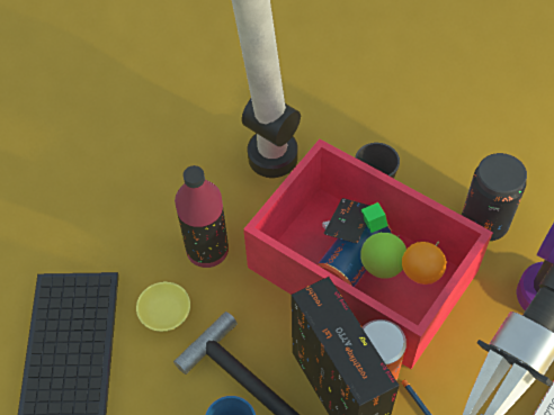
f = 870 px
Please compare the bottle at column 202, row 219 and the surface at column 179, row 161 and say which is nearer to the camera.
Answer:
the bottle at column 202, row 219
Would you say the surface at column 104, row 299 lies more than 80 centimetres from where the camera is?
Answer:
yes
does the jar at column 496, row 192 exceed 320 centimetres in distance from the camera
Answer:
no
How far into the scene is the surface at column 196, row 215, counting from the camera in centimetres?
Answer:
126 centimetres
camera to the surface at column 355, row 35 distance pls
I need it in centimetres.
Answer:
164 centimetres
